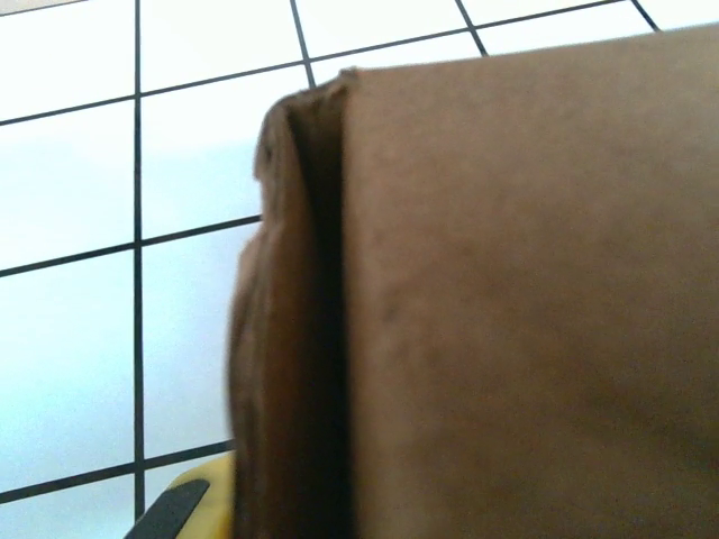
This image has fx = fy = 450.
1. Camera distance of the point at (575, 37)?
25.3 cm
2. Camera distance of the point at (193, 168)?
23.0 cm
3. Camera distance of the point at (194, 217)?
21.7 cm
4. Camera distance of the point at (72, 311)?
20.0 cm
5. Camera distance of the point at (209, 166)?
23.0 cm
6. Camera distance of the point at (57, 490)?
16.9 cm
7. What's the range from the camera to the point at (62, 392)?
18.5 cm
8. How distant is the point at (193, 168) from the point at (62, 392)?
12.0 cm
